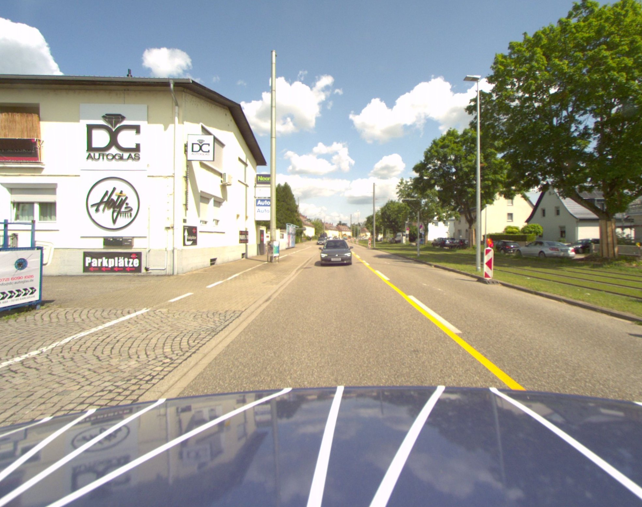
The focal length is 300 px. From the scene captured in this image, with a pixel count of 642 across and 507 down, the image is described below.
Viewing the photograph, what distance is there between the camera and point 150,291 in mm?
9408

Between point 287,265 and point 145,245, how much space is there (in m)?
7.31

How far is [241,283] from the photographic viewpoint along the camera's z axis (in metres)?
11.3

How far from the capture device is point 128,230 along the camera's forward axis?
1176 centimetres

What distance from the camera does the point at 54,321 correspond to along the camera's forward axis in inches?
242

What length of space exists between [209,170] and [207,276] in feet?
17.1

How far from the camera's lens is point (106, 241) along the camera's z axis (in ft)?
38.6

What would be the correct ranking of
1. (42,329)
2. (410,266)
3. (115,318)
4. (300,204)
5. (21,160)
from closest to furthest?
(42,329) → (115,318) → (21,160) → (410,266) → (300,204)

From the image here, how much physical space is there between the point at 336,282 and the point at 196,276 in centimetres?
555

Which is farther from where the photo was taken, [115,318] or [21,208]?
[21,208]

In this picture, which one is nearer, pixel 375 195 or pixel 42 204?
pixel 42 204

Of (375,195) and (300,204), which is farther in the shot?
(300,204)

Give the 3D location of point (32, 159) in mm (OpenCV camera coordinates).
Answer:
(-10640, -3496, 11653)

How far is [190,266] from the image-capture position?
12.5 meters

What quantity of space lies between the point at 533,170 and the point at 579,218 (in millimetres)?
22688

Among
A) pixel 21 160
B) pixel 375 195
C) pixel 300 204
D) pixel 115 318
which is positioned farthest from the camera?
pixel 300 204

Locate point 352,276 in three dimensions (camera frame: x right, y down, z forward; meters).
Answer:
(1.37, 0.94, 12.40)

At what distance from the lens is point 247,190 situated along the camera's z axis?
2002cm

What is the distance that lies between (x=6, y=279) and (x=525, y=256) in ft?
82.7

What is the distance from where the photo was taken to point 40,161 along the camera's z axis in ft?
38.6

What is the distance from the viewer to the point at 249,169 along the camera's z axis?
20392 millimetres

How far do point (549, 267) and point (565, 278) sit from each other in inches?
198

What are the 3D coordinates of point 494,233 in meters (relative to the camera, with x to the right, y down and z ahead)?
(27.45, -3.26, 44.89)
